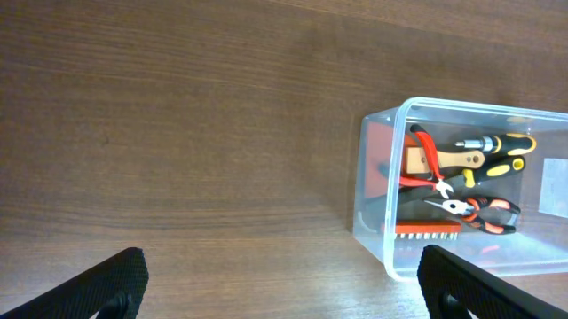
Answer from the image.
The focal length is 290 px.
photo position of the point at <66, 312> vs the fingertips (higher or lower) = lower
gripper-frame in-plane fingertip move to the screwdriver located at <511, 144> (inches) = 13 to the right, 3 down
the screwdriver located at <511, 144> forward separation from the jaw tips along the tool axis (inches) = 12
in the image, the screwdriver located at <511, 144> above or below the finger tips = above
